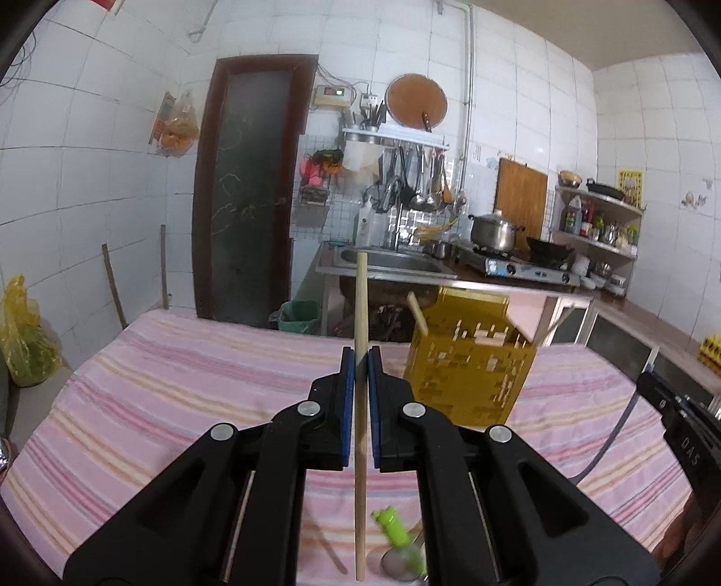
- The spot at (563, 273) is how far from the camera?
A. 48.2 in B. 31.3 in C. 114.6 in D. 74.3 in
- A
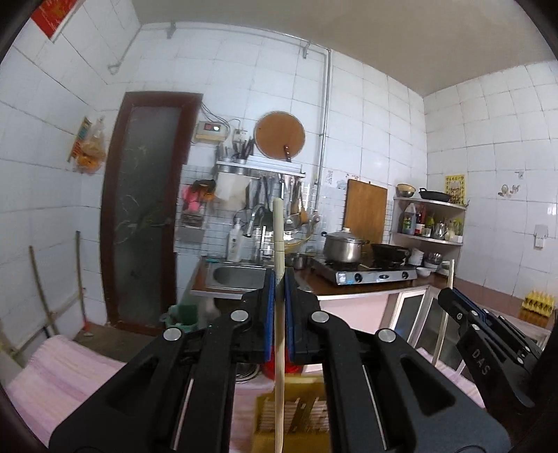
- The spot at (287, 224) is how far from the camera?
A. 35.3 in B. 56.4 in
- B
